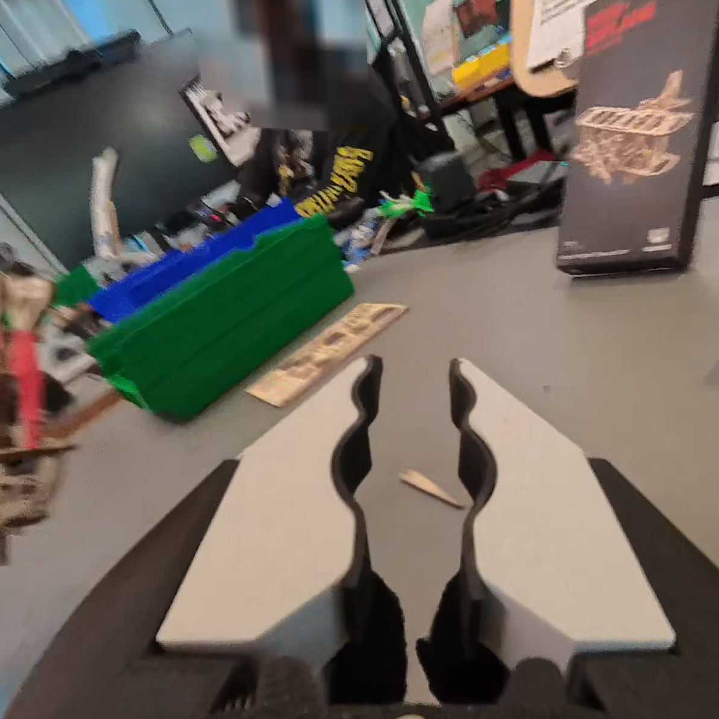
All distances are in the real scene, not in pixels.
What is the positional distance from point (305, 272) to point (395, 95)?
1.11 metres

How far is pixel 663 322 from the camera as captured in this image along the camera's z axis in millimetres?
266

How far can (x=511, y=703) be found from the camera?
5.0 cm

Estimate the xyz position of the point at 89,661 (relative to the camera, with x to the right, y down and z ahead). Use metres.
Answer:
(-0.034, 0.038, 0.062)

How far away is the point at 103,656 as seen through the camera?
0.205 ft

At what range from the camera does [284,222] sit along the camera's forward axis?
0.99 m

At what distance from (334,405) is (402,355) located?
11.97 inches

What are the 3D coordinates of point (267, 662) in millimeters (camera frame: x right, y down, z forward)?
(-12, 39, 61)

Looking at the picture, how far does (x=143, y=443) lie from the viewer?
1.849 ft

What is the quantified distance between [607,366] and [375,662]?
0.19 metres

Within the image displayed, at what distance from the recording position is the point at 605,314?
0.998 feet

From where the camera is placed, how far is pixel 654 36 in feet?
1.03

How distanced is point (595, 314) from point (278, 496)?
0.943 ft

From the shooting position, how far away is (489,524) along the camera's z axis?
0.07 metres

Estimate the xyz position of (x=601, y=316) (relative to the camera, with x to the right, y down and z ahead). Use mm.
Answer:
(160, -27, 306)

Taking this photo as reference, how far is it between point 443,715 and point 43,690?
4.8 cm

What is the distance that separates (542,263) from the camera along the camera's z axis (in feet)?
1.41

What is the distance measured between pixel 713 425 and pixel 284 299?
0.48m
